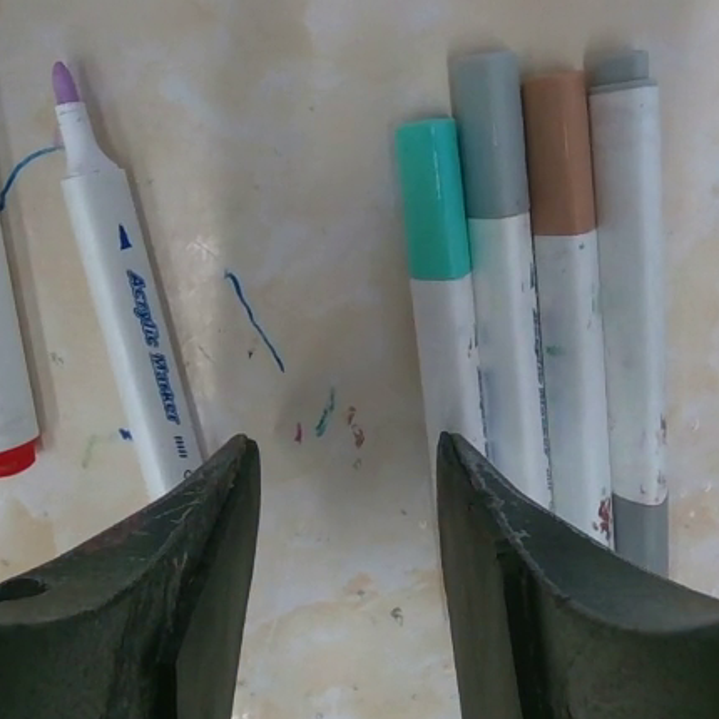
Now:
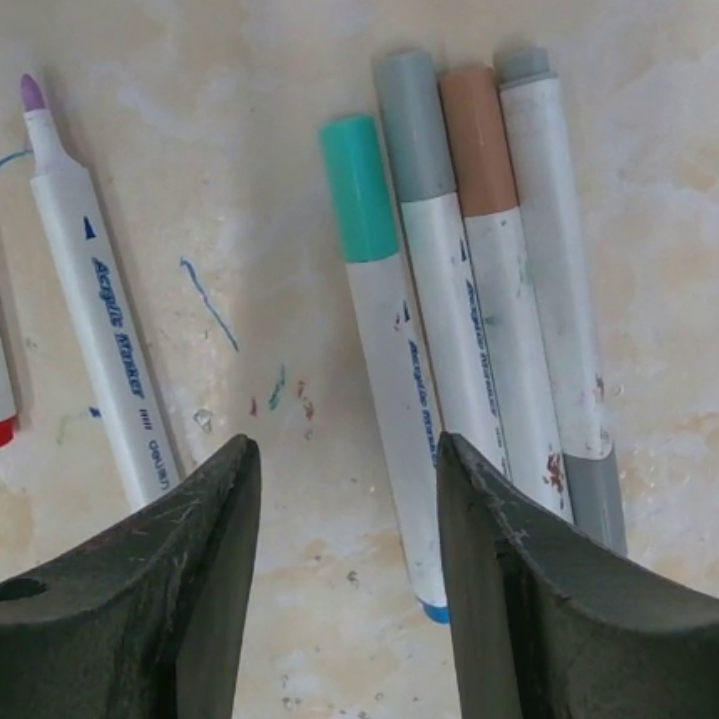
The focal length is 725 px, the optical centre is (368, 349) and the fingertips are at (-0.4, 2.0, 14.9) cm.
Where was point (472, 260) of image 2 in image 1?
[539, 286]
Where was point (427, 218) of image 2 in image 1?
[499, 237]
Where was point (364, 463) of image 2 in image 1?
[415, 496]
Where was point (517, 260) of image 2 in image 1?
[591, 286]
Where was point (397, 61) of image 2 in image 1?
[480, 60]
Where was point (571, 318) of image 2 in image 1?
[641, 350]
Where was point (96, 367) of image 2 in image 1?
[127, 387]
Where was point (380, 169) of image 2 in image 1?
[455, 179]
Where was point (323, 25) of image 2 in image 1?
[393, 16]
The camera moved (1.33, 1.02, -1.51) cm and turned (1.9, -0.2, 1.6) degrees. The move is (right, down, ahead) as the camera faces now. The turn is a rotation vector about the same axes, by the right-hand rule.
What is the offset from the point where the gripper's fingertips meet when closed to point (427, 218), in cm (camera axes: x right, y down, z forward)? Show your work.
Match in image 1: (499, 237)
Lens distortion: small
With the camera's turn undone = (499, 237) rotated by (-1.9, 0.2, -1.6) degrees = (498, 258)
Disparity in x = 498 - 427 = 71 px
Pixels from centre = 498 - 368 = 130 px
Depth = (focal length × move right - pixels from centre × move ahead) / disparity = (725 × 1.33 - 130 × (-1.51)) / 71 = (964.25 - (-196.3)) / 71 = 1160.55 / 71 = 16.3 cm
Right of the camera = (x - centre x) × depth / focal length = (427 - 368) × 16.3 / 725 = 1.3 cm
Down from the camera = (y - centre y) × depth / focal length = (218 - 349) × 16.3 / 725 = -2.9 cm
Offset = (right, down, depth) - fingertips = (1.3, -2.9, 16.3) - (-0.4, 2.0, 14.9) = (1.7, -4.9, 1.4) cm
Is that point where the fingertips would close? no
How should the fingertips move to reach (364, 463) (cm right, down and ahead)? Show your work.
Match in image 1: (415, 496)
Lens distortion: small
With the camera's turn undone = (415, 496) rotated by (-1.9, 0.2, -1.6) degrees = (422, 520)
Disparity in x = 422 - 364 = 58 px
Pixels from centre = 422 - 368 = 54 px
Depth = (focal length × move right - pixels from centre × move ahead) / disparity = (725 × 1.33 - 54 × (-1.51)) / 58 = (964.25 - (-81.54)) / 58 = 1045.79 / 58 = 18.0 cm
Right of the camera = (x - centre x) × depth / focal length = (364 - 368) × 18.0 / 725 = -0.1 cm
Down from the camera = (y - centre y) × depth / focal length = (463 - 349) × 18.0 / 725 = 2.8 cm
Offset = (right, down, depth) - fingertips = (-0.1, 2.8, 18.0) - (-0.4, 2.0, 14.9) = (0.3, 0.8, 3.1) cm
Is that point where the fingertips would close? no
